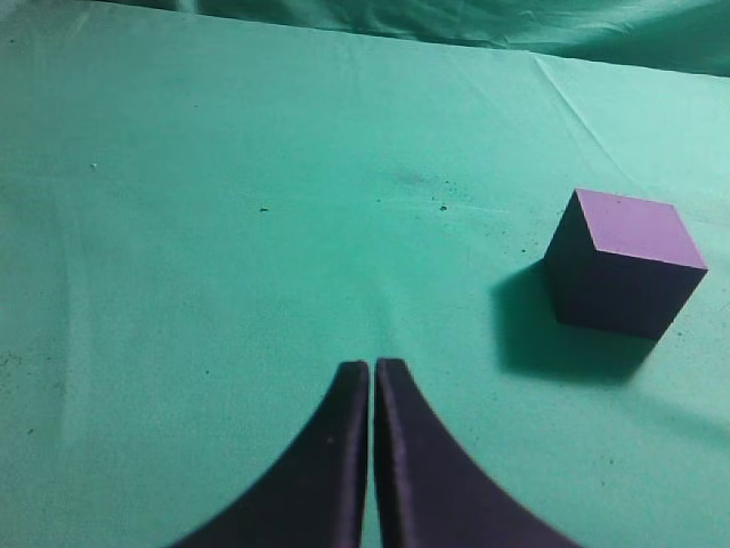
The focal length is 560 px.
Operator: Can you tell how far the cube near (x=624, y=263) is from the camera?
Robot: About 30.8cm from the camera.
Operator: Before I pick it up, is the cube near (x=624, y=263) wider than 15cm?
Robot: no
